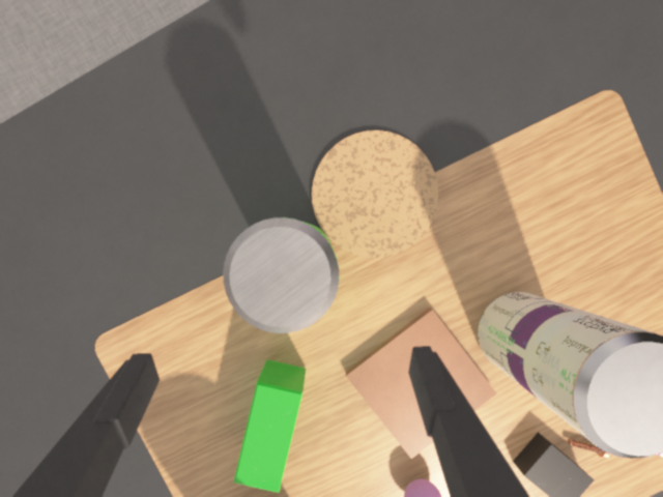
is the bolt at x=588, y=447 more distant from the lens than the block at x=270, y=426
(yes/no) yes
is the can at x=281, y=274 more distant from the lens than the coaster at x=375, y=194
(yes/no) no
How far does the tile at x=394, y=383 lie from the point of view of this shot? About 290 millimetres.
